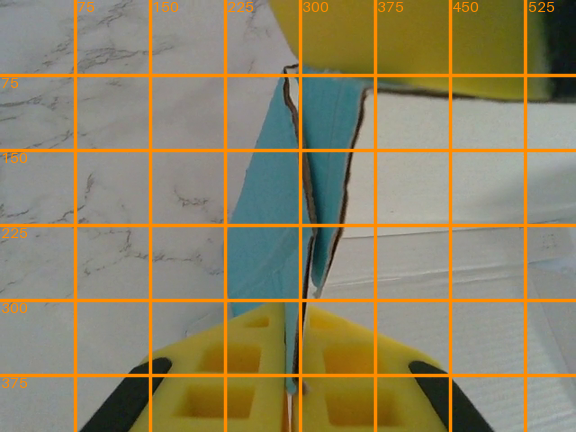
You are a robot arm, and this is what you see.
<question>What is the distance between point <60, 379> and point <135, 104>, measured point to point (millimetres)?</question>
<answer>Approximately 142 mm</answer>
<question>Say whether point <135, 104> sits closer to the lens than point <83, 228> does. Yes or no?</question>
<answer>No</answer>
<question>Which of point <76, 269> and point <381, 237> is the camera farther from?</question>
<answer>Point <381, 237></answer>
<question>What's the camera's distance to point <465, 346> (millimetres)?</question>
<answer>Approximately 195 mm</answer>
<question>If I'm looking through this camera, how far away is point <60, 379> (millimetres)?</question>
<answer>Approximately 142 mm</answer>
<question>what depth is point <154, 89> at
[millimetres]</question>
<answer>Approximately 207 mm</answer>
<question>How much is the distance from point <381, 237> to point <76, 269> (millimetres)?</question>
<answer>Approximately 158 mm</answer>
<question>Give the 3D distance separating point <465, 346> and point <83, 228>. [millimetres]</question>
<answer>Approximately 210 mm</answer>
